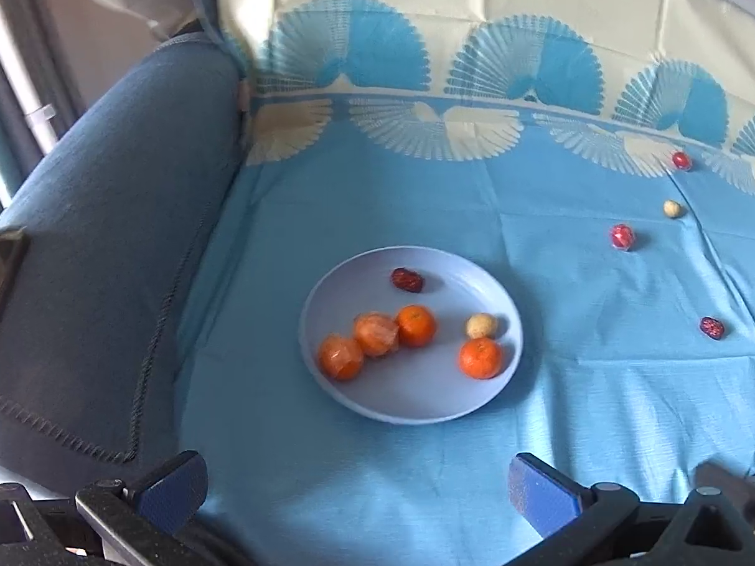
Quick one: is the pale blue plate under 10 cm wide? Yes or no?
no
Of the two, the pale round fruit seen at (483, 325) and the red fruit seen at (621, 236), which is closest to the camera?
the pale round fruit
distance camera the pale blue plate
38.0 cm
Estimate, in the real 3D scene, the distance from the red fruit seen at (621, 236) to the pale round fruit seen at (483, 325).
23.3 cm
